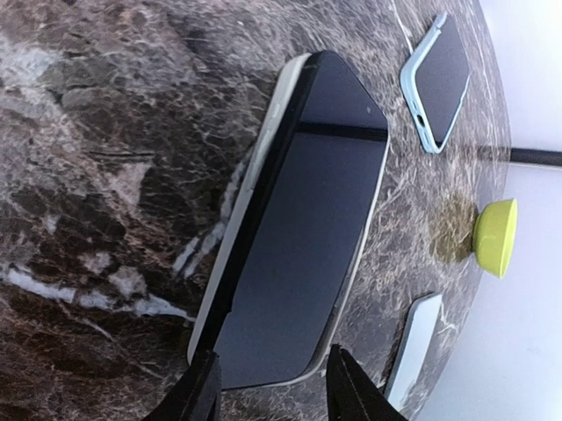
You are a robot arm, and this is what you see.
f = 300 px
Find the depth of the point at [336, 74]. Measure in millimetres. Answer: roughly 118 mm
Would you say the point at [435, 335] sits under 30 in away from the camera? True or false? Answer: true
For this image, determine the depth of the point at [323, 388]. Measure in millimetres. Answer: roughly 177 mm
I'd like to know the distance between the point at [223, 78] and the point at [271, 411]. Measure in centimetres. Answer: roughly 17.4 cm
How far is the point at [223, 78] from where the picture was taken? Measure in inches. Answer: roughly 4.2 in
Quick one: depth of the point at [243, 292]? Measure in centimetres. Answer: roughly 10.9 cm
